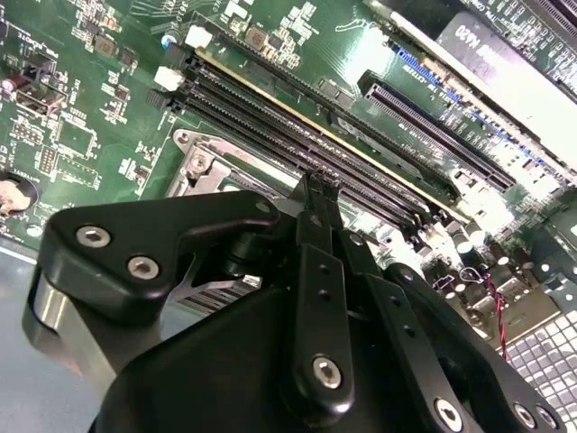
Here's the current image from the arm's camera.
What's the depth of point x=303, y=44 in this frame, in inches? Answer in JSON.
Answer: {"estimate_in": 5.8}
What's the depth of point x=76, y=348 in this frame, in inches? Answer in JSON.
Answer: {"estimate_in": 2.8}
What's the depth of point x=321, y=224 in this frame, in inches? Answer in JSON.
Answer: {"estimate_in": 5.0}
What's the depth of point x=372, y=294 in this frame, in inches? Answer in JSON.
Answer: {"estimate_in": 3.7}
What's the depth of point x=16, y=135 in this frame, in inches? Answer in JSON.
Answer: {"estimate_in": 6.8}
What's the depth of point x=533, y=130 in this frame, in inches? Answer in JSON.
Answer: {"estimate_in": 3.7}
